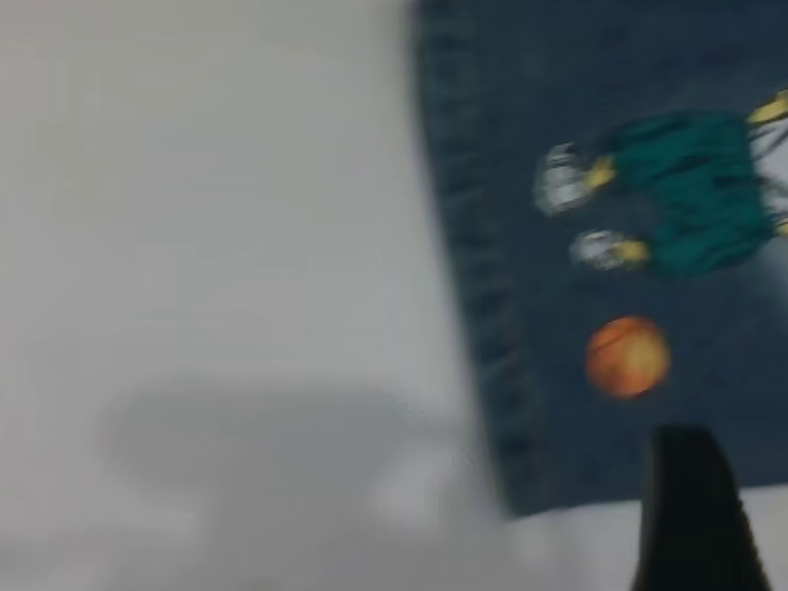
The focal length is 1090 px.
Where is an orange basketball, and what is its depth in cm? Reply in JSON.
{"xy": [625, 355], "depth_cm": 36.6}
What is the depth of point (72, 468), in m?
0.34
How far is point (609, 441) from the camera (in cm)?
36.0
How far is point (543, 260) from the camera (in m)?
0.37
